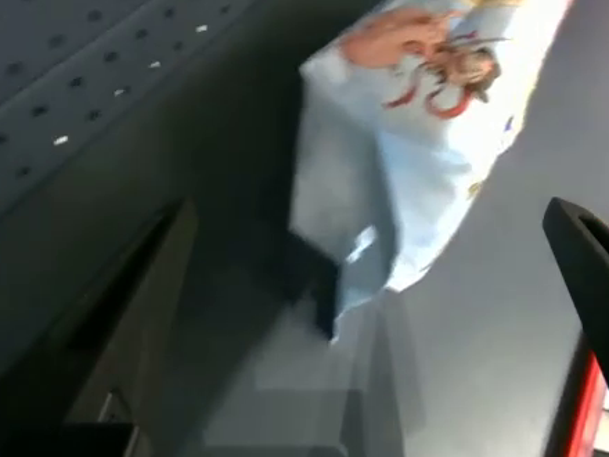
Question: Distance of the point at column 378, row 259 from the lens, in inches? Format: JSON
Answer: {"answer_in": 6.8}

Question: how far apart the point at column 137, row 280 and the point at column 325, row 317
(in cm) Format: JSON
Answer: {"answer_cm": 13.7}

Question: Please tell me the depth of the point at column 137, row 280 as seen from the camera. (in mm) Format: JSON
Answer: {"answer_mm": 99}

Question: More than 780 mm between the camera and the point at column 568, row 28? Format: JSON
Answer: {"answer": false}

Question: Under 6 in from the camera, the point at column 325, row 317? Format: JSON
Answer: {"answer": false}

